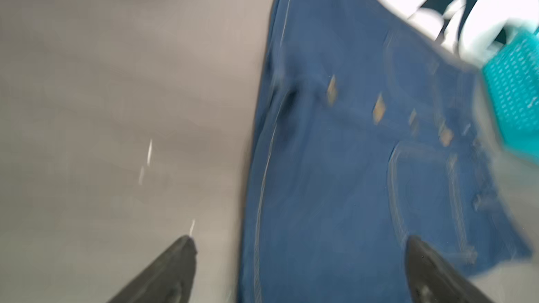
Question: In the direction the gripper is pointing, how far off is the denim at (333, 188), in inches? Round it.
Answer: 5 in

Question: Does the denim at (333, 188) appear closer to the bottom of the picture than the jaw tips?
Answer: no

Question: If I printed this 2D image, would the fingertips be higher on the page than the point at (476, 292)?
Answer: yes

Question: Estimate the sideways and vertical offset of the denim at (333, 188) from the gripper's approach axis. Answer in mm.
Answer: 45 mm to the right and 94 mm down

